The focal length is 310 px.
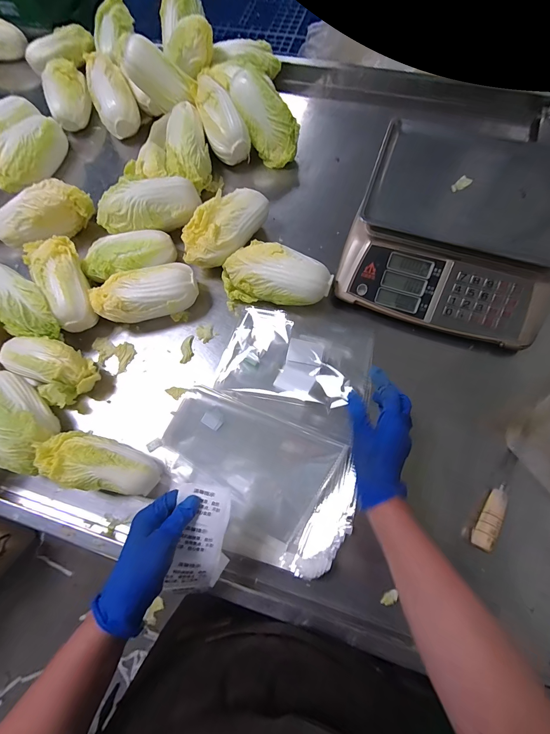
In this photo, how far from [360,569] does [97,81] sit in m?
1.113

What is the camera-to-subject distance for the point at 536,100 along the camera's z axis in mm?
728

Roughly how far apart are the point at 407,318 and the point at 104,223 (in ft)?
1.957

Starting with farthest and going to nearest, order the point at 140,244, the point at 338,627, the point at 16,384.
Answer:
the point at 140,244 → the point at 16,384 → the point at 338,627

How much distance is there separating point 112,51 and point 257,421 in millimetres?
1005

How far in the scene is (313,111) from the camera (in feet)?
2.698

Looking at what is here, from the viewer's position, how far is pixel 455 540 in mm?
478

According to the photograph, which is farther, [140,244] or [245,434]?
[140,244]

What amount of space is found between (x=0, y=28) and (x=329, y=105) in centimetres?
89.9

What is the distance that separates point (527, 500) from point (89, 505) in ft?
2.249

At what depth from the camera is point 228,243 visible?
22.79 inches

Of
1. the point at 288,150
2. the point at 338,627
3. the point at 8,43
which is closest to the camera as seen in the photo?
the point at 338,627

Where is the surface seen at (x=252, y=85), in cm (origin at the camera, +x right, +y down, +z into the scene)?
(-4.6, -57.1, 63.5)

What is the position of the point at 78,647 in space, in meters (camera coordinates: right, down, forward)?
(-0.178, 0.254, 0.284)

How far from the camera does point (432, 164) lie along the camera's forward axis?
660mm

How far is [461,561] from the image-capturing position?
18.39 inches

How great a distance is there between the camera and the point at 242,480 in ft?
1.628

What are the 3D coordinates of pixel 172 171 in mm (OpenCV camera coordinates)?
(-211, -402, 645)

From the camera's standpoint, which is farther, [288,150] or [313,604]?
[288,150]

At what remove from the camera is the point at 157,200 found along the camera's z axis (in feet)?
1.944

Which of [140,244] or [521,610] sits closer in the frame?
[521,610]

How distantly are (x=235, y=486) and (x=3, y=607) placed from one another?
1.444 m

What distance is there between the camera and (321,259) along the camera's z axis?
62.6 cm
